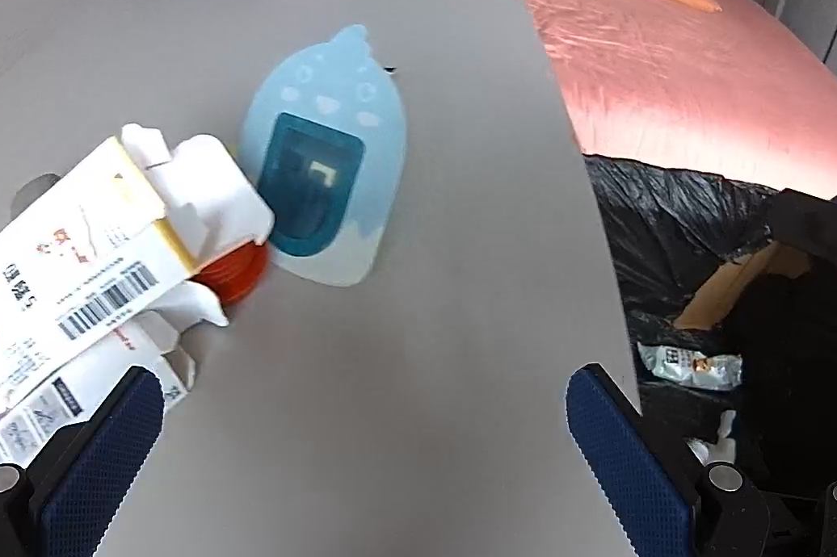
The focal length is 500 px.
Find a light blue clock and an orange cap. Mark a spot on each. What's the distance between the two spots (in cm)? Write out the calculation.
Light blue clock: pixel (325, 159), depth ≈ 20.1 cm
Orange cap: pixel (237, 272), depth ≈ 19.1 cm
Offset in the image plane ≈ 5.7 cm
Depth offset = 20.1 - 19.1 = 1.0 cm
Distance = √(offset in the image plane² + depth offset²) = √(5.7² + 1.0²) = 5.8 cm
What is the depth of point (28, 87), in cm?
34.3
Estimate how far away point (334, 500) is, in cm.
15.2
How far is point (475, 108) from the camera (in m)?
0.304
